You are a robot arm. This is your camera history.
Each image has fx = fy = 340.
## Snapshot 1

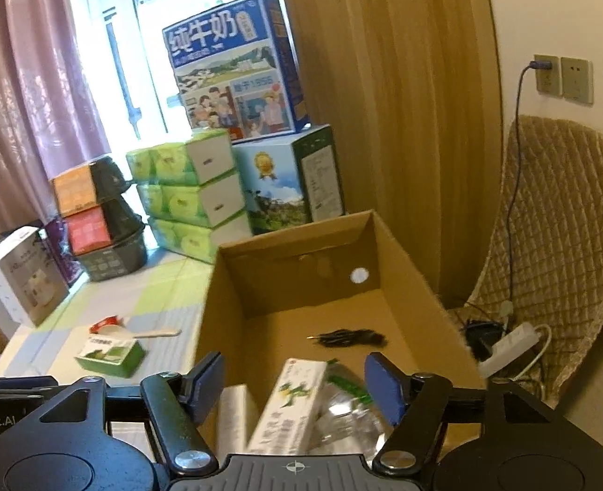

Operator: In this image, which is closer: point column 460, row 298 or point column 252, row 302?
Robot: point column 252, row 302
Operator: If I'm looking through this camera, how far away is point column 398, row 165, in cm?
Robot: 79.3
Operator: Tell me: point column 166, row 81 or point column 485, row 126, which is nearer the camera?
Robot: point column 485, row 126
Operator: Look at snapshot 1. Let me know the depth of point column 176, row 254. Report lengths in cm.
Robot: 75.5
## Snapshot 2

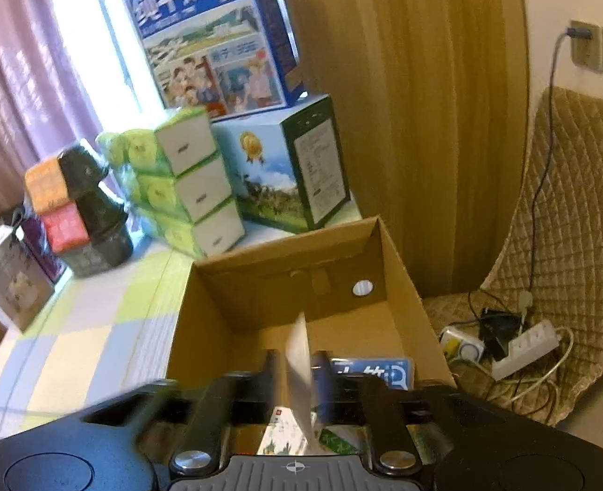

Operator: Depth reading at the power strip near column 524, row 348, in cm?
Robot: 55.9
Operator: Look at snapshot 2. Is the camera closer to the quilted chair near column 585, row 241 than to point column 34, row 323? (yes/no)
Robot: Yes
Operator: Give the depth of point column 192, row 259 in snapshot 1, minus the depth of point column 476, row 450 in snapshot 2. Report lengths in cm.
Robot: 66.3
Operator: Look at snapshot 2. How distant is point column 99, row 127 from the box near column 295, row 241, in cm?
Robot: 136.6
